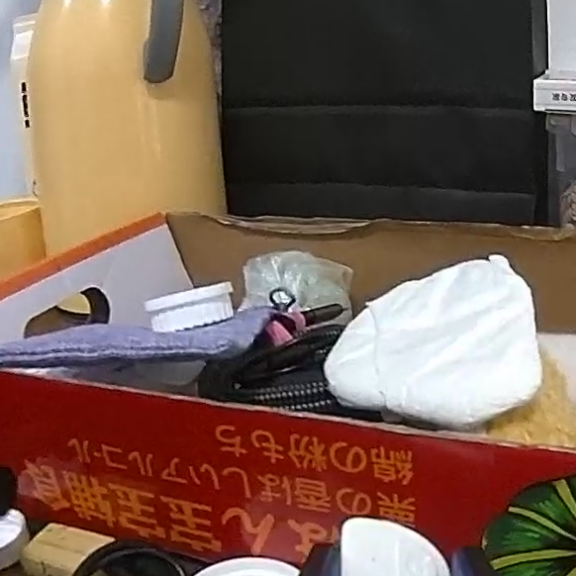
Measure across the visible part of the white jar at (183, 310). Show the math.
Physical size ≈ 3.8 cm
Endpoints: (149, 319), (231, 299)
Size in the image = √((231 - 149)² + (319 - 299)²) = 84 px
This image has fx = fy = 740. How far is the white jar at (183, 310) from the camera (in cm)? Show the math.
Depth = focal length × physical size / size in the image = 740 × 3.8 / 84 = 33.5 cm
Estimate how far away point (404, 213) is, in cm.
54.6
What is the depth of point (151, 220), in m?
0.431
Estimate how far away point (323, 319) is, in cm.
35.4
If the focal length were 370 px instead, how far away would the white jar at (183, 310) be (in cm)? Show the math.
Depth = focal length × physical size / size in the image = 370 × 3.8 / 84 = 16.7 cm
